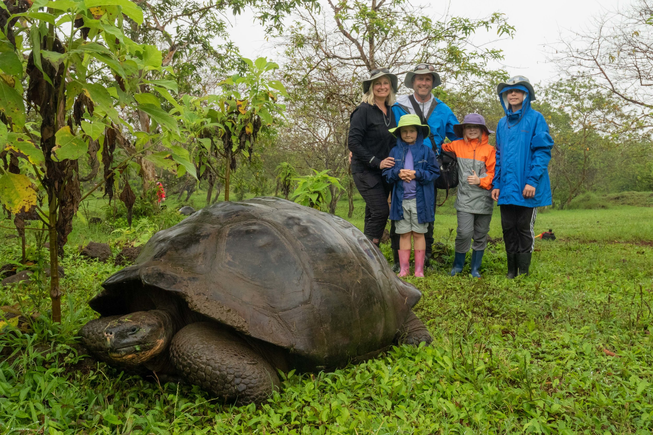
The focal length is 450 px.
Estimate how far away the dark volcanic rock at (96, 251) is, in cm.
448.8
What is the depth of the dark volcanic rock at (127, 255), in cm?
441.4
